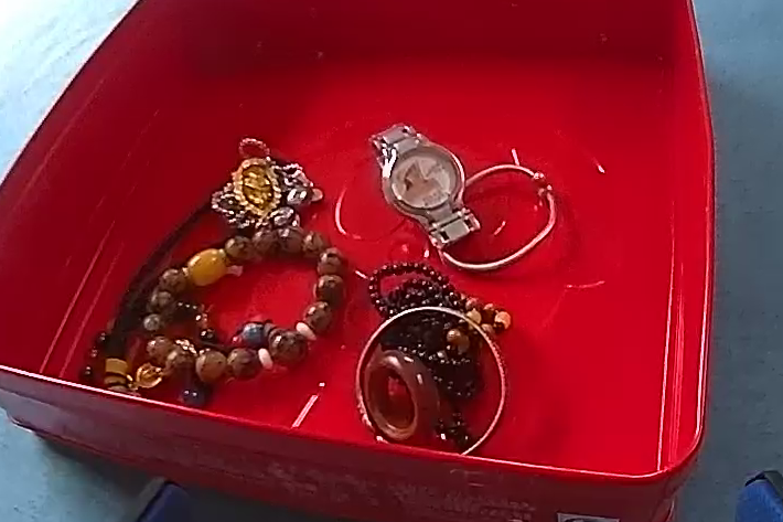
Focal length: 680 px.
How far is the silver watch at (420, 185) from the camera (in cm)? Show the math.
Physical span ≈ 3.1 cm
Endpoints: (389, 201), (462, 165)
Span in pixels = √((462 − 389)² + (201 − 165)²) = 81 px
Depth = focal length × physical span ÷ span in pixels = 680 × 3.1 ÷ 81 = 26.0 cm
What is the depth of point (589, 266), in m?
0.24
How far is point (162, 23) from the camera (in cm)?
29.9
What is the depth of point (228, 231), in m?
0.27
